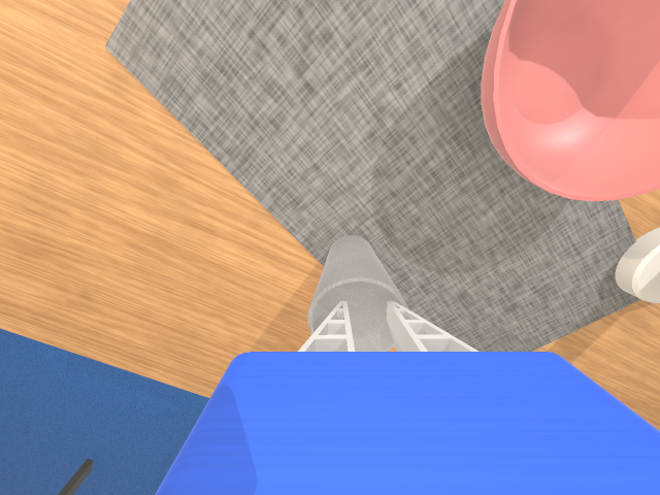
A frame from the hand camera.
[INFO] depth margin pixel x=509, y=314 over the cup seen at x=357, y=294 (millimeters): 54
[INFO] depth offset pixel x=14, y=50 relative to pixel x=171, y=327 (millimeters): -123
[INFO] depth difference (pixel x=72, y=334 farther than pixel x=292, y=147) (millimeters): 113
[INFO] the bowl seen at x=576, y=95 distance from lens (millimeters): 203
